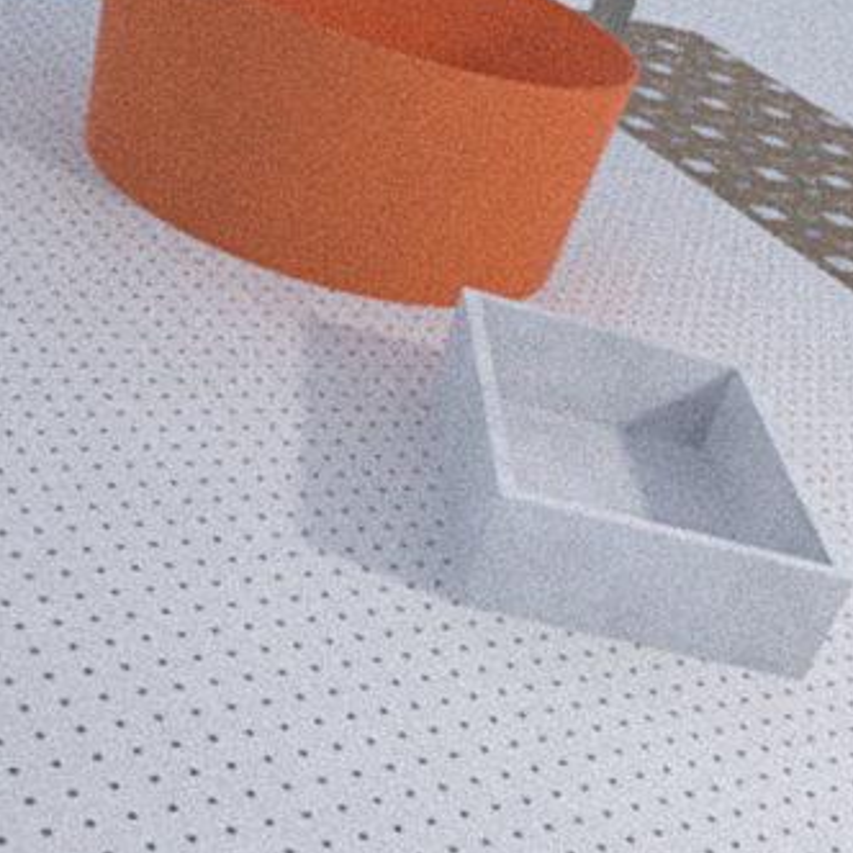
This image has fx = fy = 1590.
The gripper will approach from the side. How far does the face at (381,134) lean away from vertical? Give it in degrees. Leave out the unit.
3
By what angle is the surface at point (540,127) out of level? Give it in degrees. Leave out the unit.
86
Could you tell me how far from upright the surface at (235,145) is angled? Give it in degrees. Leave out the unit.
4
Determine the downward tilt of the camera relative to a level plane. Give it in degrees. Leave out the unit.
26
